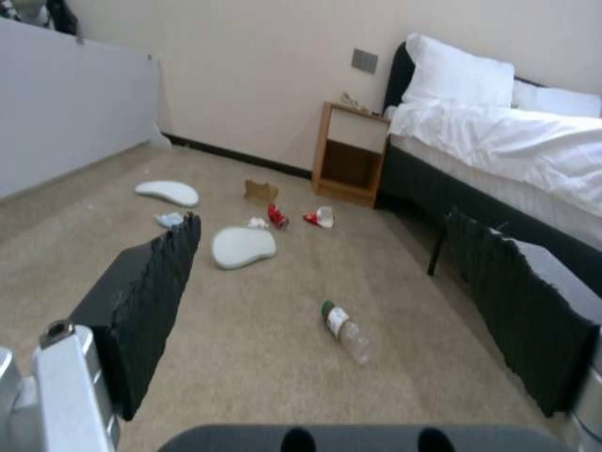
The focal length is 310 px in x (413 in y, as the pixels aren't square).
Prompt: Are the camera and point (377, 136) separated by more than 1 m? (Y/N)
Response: Y

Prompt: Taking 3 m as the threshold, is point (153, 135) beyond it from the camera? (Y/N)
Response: N

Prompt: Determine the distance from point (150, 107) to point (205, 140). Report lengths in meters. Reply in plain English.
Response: approx 0.39 m

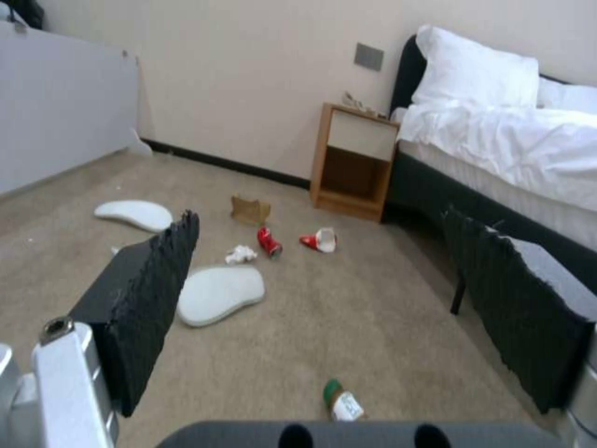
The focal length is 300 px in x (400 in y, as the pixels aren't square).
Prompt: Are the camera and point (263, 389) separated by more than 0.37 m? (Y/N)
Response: Y

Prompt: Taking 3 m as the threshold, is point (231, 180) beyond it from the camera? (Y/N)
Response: N

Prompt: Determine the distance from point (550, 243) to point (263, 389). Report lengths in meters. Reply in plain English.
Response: approx 0.78 m

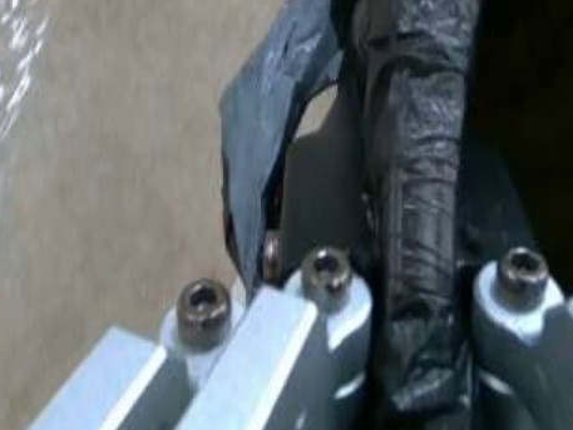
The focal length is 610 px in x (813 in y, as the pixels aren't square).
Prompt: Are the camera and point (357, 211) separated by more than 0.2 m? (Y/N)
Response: N

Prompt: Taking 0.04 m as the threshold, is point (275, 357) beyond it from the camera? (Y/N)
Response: Y

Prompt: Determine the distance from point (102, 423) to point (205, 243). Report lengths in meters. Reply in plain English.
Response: approx 0.41 m

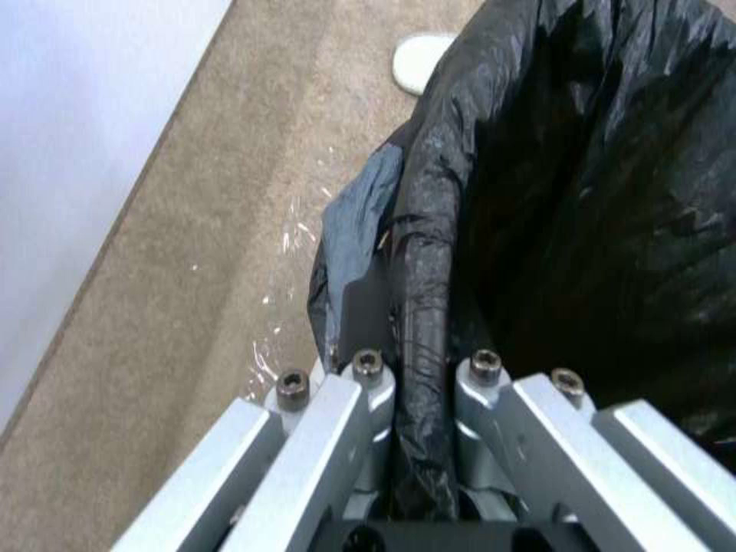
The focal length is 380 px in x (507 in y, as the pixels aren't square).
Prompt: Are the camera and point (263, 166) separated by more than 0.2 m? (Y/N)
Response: Y

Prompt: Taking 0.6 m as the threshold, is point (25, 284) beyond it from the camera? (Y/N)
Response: N

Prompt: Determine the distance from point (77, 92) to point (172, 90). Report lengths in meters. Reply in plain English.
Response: approx 0.15 m

